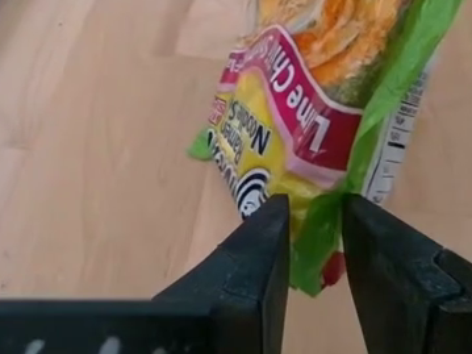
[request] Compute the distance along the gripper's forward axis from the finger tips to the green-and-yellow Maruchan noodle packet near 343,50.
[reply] 7 mm.
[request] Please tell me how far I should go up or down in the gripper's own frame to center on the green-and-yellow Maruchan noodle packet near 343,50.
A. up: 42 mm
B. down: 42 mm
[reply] A. up: 42 mm
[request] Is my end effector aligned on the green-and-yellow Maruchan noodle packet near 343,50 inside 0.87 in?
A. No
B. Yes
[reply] A. No
